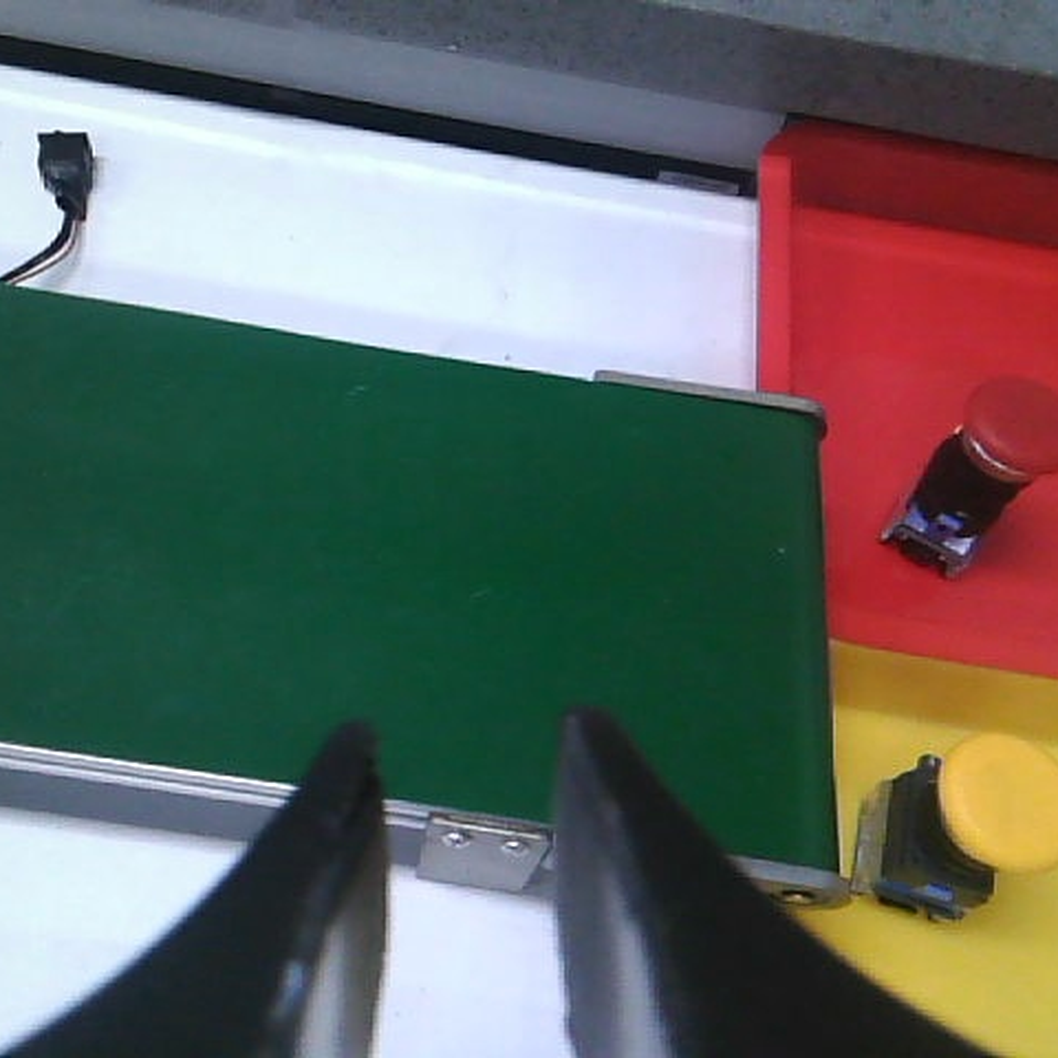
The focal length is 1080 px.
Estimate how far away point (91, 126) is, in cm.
49.0
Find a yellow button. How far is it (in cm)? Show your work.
Pixel: (1010, 805)
Endpoints: (1010, 737), (1010, 869)
Size in the image = 869 - 737 = 132 px
True size ≈ 3.5 cm
Depth = focal length × true size / size in the image = 1080 × 3.5 / 132 = 28.6 cm
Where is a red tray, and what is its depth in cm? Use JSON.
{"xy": [933, 270], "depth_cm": 49.4}
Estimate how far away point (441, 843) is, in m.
0.30
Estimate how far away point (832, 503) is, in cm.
42.6
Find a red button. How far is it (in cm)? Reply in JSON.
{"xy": [1026, 428], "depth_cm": 35.8}
